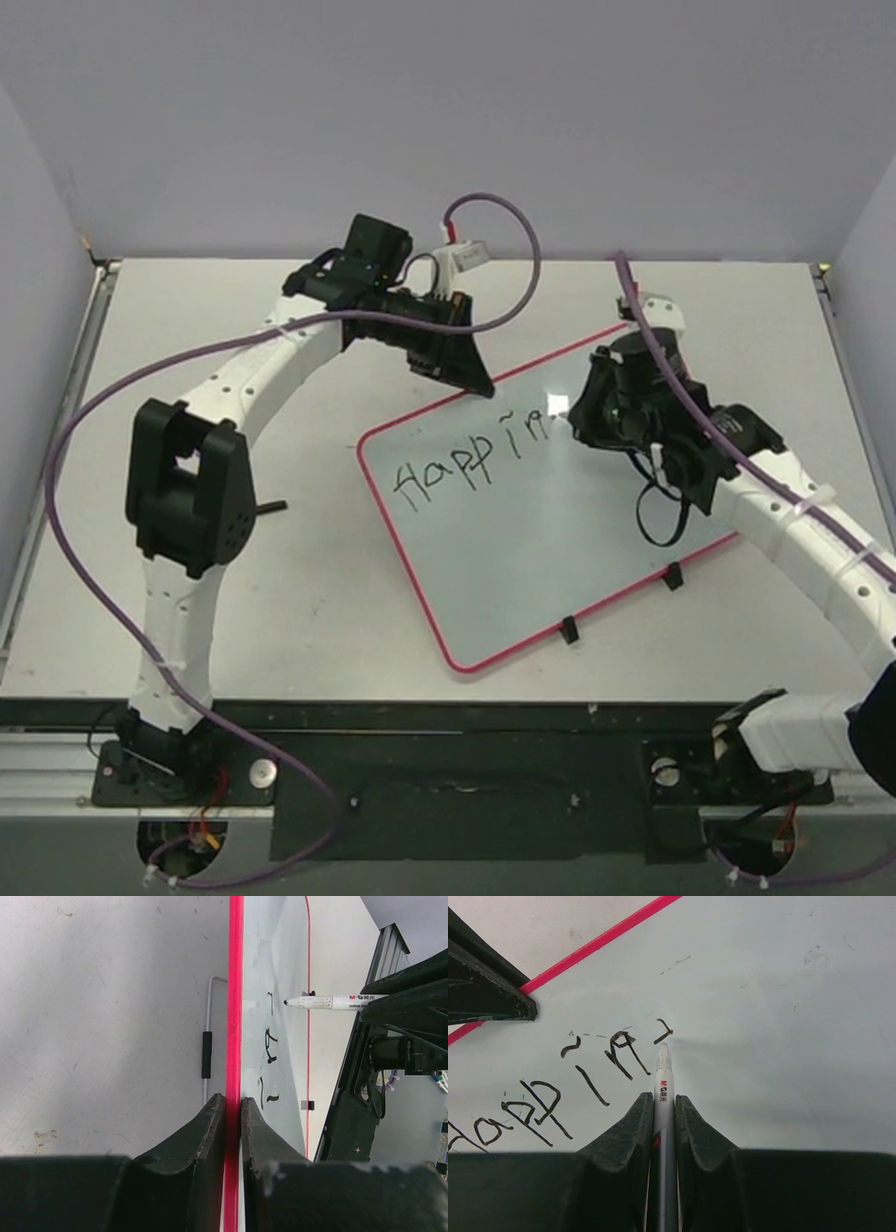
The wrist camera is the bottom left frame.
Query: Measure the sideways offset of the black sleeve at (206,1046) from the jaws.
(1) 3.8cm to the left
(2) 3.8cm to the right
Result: (1) 3.8cm to the left
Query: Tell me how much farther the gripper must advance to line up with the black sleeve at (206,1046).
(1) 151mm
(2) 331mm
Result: (1) 151mm
